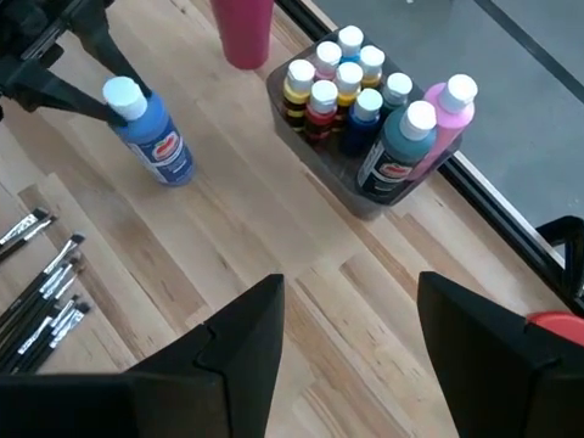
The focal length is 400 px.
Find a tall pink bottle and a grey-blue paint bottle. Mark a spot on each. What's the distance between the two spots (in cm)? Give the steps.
Tall pink bottle: at (451, 95), depth: about 34.6 cm
Grey-blue paint bottle: at (149, 134), depth: about 34.1 cm
Gap across the image: about 26.8 cm
Depth gap = 34.6 - 34.1 = 0.5 cm
Total distance = sqrt(gap across the image^2 + depth gap^2) = sqrt(26.8^2 + 0.5^2) = 26.8 cm
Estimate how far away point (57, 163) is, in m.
0.45
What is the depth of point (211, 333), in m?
0.07
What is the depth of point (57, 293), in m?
0.41
